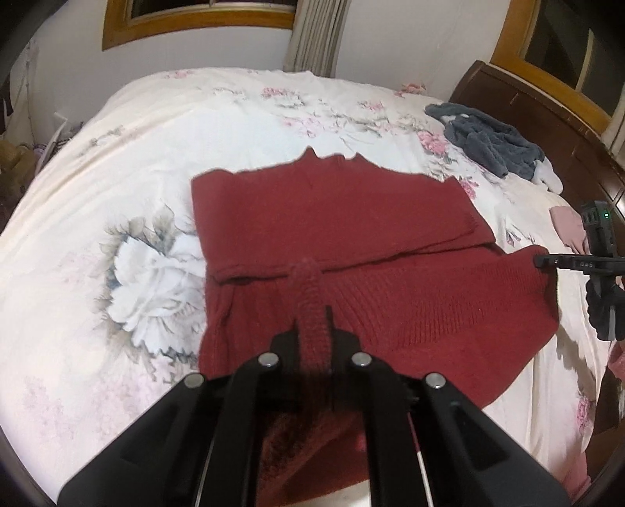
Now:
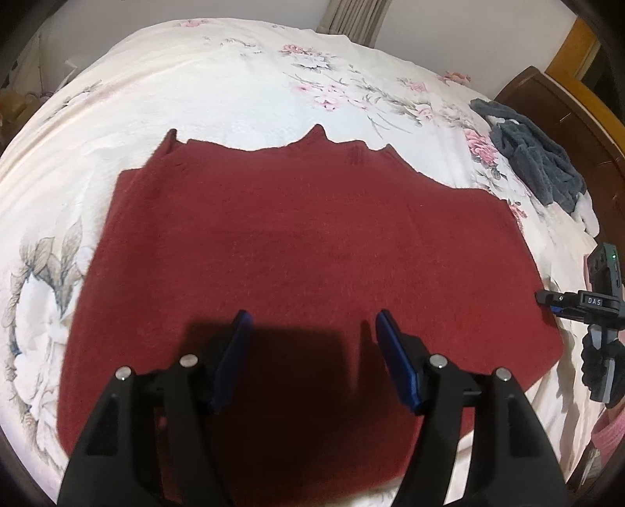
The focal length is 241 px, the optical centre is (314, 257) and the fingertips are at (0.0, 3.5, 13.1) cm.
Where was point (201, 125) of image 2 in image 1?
[225, 154]
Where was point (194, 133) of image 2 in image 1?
[223, 161]
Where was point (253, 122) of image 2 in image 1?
[261, 150]
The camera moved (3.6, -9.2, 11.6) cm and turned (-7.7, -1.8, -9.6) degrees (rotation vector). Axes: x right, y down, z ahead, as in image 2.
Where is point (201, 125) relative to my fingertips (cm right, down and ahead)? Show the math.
In image 1: (225, 154)
Lens distortion: too large to triangulate
Estimated depth ≈ 24.3 cm
Right of the camera ≈ -14.1 cm
Down from the camera ≈ -16.4 cm
From the fingertips = (right, down, depth) − fingertips = (-14.1, -16.4, 24.3) − (0.0, 3.5, 13.1) = (-14.1, -19.9, 11.2) cm
Between the fingers? no
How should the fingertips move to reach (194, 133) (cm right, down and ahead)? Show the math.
In image 1: (223, 161)
Lens distortion: too large to triangulate
Estimated depth ≈ 23.2 cm
Right of the camera ≈ -14.2 cm
Down from the camera ≈ -14.6 cm
From the fingertips = (right, down, depth) − fingertips = (-14.2, -14.6, 23.2) − (0.0, 3.5, 13.1) = (-14.2, -18.1, 10.1) cm
Between the fingers? no
